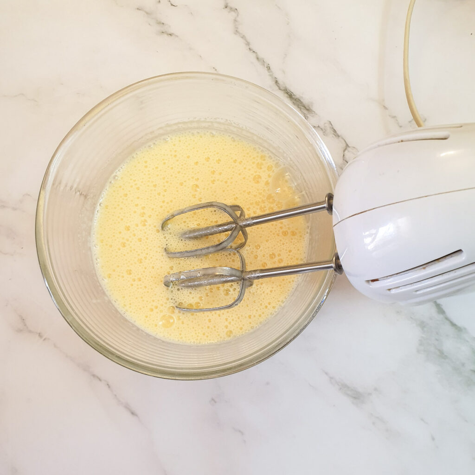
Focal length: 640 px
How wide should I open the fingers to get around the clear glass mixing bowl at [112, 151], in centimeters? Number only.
22.7

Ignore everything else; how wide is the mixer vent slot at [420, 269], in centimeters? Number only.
0.6

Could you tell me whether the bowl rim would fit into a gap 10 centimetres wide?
no

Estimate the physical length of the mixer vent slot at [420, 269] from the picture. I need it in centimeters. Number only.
5.7

